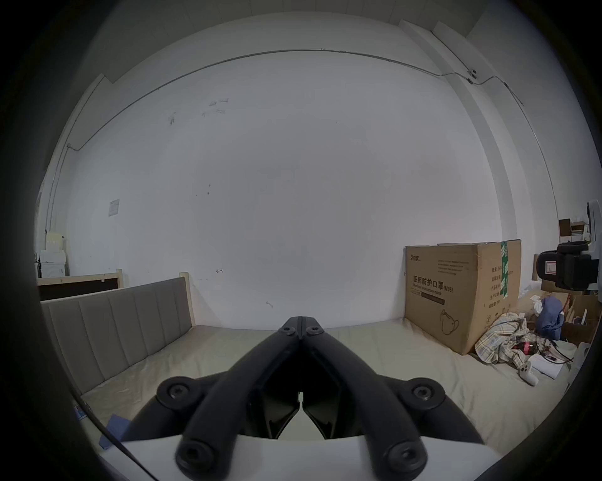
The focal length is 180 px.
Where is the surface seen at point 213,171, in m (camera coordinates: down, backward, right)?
(-0.509, -1.140, -0.641)

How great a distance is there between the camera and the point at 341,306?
108.2cm

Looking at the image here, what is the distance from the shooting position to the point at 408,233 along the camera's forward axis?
3.607ft

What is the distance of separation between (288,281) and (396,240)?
2.525ft

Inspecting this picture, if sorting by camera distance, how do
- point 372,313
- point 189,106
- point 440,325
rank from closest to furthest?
1. point 440,325
2. point 372,313
3. point 189,106

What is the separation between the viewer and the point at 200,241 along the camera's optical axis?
1115 mm

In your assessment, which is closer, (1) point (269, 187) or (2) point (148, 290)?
(2) point (148, 290)

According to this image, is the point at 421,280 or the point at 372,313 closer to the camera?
the point at 421,280

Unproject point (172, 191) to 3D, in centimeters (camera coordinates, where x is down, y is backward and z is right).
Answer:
(-39.8, -113.8, -102.4)

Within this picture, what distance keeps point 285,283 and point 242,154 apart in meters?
0.951

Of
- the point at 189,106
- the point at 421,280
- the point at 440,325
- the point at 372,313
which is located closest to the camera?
the point at 440,325

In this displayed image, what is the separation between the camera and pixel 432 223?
1.098 meters

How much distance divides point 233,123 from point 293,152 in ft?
1.944

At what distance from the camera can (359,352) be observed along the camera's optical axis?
0.714m

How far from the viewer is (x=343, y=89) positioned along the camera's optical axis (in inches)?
45.58

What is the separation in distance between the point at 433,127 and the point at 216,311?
238.6 cm

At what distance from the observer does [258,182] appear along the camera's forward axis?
1.130 m

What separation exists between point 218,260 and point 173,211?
0.551m

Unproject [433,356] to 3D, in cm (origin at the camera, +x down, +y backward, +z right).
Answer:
(51.5, -53.1, 58.7)

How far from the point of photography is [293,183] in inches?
44.31

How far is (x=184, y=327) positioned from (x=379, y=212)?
151.6 centimetres

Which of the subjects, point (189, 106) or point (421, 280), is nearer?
point (421, 280)

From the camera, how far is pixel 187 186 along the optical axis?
1.138 meters
